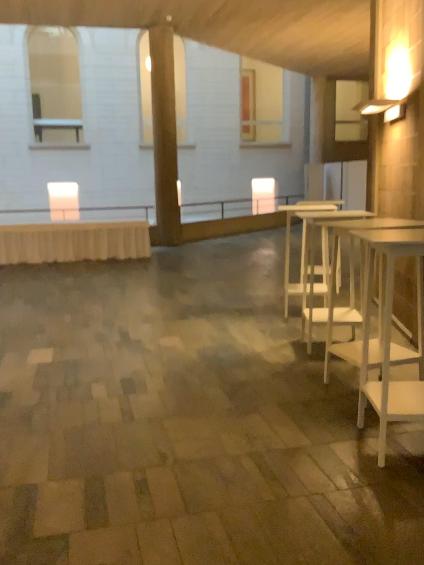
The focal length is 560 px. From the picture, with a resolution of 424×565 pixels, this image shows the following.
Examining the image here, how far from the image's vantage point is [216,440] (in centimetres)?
321

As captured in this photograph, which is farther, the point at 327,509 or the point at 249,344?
the point at 249,344

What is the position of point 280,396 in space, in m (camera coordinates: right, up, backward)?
(0.47, -0.78, -3.83)

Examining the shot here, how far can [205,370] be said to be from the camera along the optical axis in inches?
172

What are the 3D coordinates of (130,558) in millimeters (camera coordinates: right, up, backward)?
(-323, -1099, -2243)

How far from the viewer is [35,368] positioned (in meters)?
4.43

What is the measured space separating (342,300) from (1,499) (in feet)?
8.38

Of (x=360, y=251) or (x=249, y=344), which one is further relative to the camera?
(x=249, y=344)

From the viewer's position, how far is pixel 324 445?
10.3 ft

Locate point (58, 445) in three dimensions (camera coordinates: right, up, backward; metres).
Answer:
(-0.87, -0.92, -3.17)

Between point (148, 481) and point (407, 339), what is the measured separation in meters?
2.05

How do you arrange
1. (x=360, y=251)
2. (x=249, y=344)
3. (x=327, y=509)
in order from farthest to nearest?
1. (x=249, y=344)
2. (x=360, y=251)
3. (x=327, y=509)

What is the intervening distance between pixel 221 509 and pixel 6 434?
1.47 meters

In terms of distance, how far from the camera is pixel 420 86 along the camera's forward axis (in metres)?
4.44

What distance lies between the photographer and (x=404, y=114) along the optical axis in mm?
4621

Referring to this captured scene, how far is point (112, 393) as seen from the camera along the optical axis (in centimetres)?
392

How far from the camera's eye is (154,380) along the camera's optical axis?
417 centimetres

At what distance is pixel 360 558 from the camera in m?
2.22

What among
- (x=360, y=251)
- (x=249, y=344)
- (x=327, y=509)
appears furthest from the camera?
(x=249, y=344)

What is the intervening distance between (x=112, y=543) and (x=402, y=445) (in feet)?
5.42

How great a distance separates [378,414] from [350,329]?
1055 mm

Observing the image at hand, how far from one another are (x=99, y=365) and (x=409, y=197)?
115 inches
